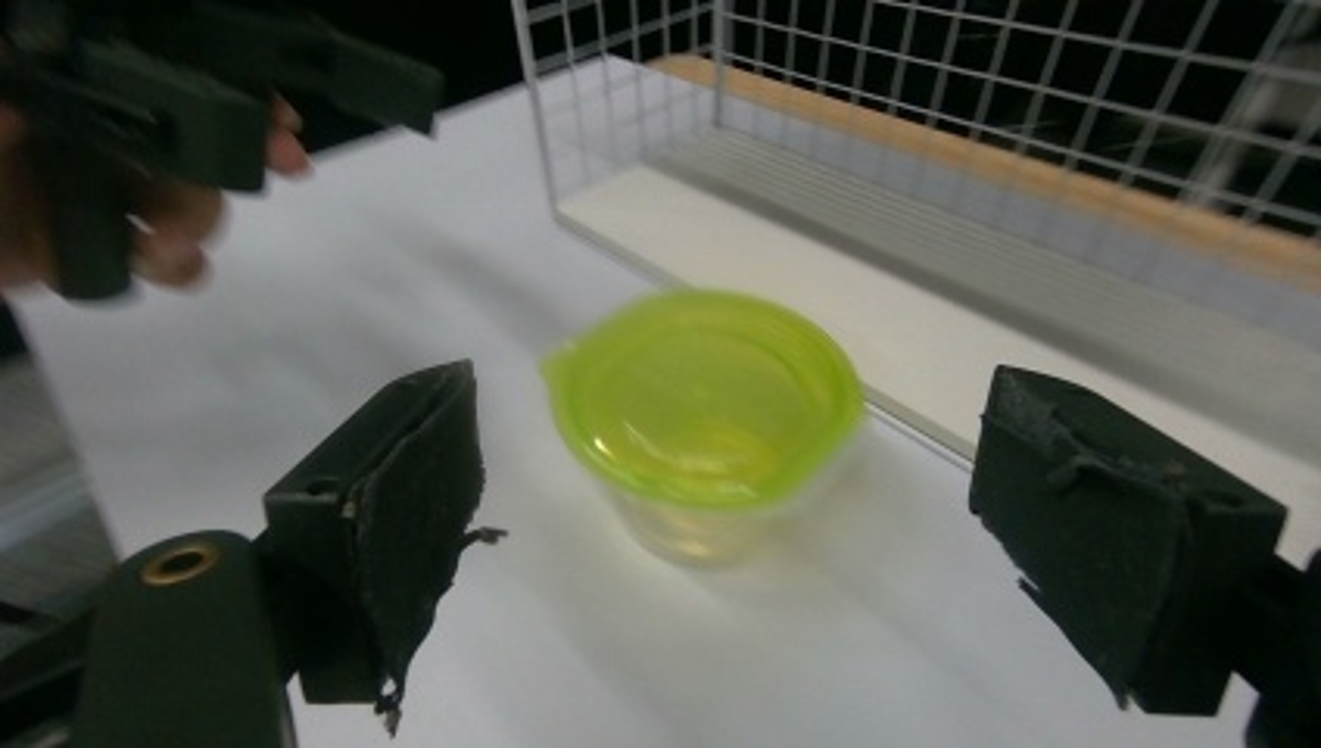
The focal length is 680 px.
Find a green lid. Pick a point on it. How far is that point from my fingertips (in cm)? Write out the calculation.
Where the fingertips would meet: pixel (712, 413), depth: about 11.2 cm
Green lid: pixel (702, 391), depth: about 24.1 cm
Forward = object depth - fingertip depth = 24.1 - 11.2 = 12.9 cm
Right of the fingertips: about 0.7 cm
Down from the fingertips: about 0.0 cm
Distance = sqrt(forward^2 + right^2 + down^2) = sqrt(12.9^2 + 0.7^2 + 0.0^2) = 12.9 cm
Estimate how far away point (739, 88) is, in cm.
59.7
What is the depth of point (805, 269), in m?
0.365
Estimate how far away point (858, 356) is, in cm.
31.3
